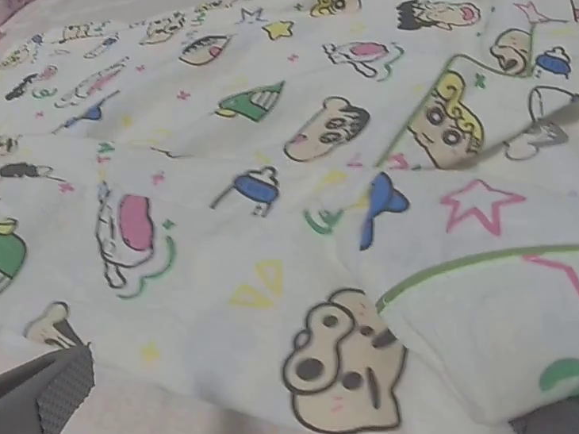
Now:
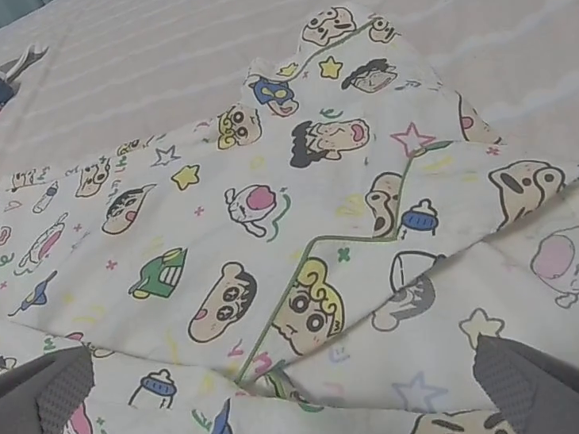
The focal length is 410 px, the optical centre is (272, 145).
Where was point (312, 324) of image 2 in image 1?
[449, 139]
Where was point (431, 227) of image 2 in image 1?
[565, 72]
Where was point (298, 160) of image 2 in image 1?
[407, 26]
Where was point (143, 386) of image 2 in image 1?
[235, 188]
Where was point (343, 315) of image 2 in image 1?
[482, 135]
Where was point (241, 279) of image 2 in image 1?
[348, 111]
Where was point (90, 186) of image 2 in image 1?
[160, 35]
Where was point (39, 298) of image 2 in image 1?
[91, 114]
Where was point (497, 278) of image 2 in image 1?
out of view
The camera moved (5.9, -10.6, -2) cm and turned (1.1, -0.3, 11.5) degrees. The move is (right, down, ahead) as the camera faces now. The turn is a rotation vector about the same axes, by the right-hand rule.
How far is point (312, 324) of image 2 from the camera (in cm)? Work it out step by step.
In image 1: (449, 139)
Lens distortion: too large to triangulate
Estimated depth ≈ 19.8 cm
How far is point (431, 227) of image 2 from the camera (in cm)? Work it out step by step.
In image 1: (565, 72)
Lens distortion: too large to triangulate
Estimated depth ≈ 20.4 cm
